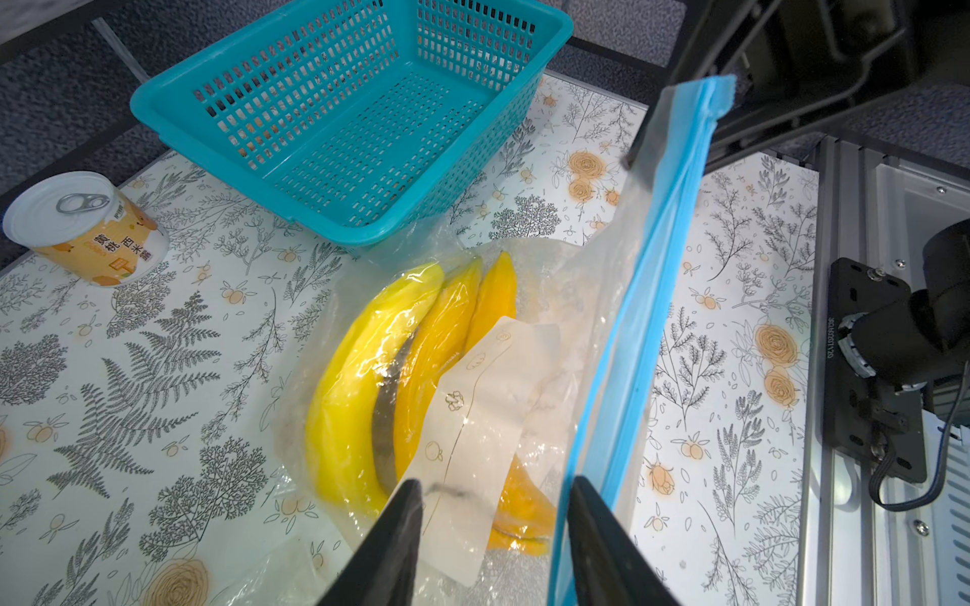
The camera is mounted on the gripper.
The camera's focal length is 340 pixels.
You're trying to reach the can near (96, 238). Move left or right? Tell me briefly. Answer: My answer: left.
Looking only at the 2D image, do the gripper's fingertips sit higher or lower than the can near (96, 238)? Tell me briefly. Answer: In the 2D image, the gripper's fingertips appear lower than the can near (96, 238).
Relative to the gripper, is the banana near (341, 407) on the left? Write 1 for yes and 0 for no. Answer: 1
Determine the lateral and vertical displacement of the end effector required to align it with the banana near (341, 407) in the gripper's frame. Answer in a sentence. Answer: Move 3.5 inches left and 2.2 inches down.
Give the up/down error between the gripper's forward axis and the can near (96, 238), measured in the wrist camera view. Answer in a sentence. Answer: Shift 0.2 inches up to line up.
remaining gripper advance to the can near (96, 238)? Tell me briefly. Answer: 8.2 inches in the pointing direction.
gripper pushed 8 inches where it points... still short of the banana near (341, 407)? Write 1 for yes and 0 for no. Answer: 0
